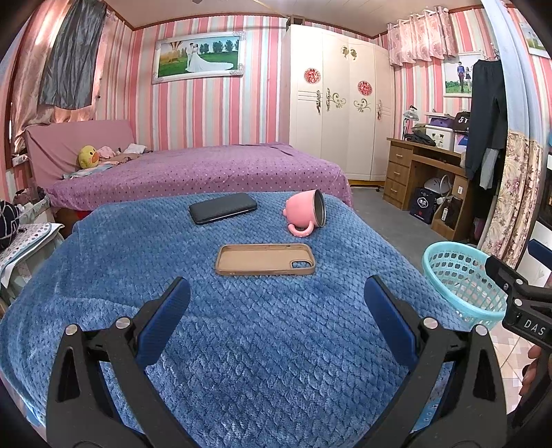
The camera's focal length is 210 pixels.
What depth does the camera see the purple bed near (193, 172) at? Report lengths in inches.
43.0 inches from the camera.

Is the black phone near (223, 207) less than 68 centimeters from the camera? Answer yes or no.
yes

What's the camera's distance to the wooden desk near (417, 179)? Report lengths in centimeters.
Its depth is about 188.1 centimeters.

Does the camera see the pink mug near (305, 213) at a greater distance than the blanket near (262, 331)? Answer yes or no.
yes

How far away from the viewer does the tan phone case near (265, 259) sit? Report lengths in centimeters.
Roughly 33.7 centimeters.

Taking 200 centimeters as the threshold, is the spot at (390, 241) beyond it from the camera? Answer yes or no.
no

